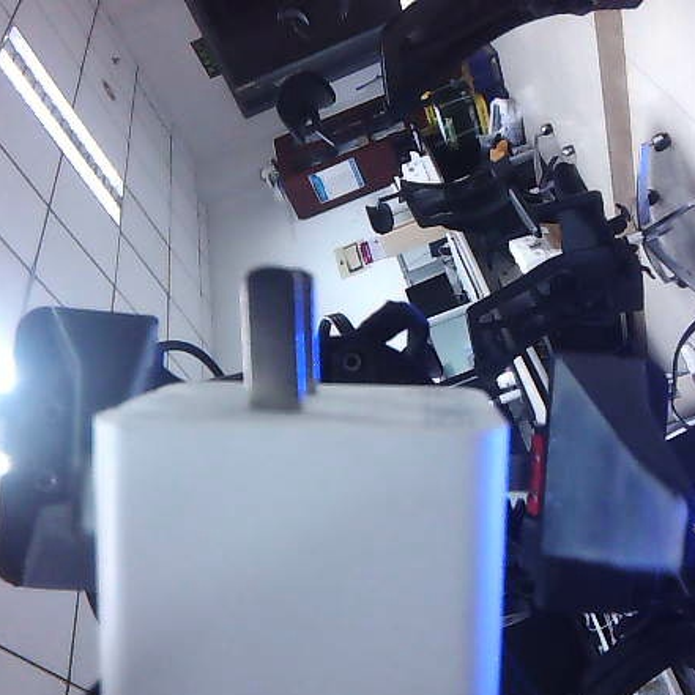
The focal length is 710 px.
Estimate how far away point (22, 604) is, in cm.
262.0
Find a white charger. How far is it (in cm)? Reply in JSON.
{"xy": [297, 568], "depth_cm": 8.2}
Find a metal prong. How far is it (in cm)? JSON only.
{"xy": [279, 339], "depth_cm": 8.6}
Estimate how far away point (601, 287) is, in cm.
279.1
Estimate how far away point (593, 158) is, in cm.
355.7
